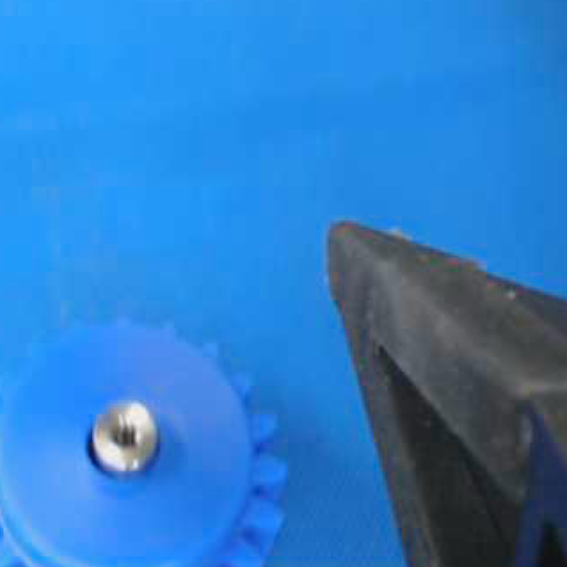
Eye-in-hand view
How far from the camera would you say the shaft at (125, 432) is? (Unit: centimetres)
Its depth is about 20.4 centimetres.

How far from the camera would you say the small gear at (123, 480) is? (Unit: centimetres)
Its depth is about 20.1 centimetres.

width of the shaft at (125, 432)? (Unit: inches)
It measures about 0.5 inches.

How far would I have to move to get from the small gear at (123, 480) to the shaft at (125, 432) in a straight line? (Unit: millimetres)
Somewhere around 8 millimetres.

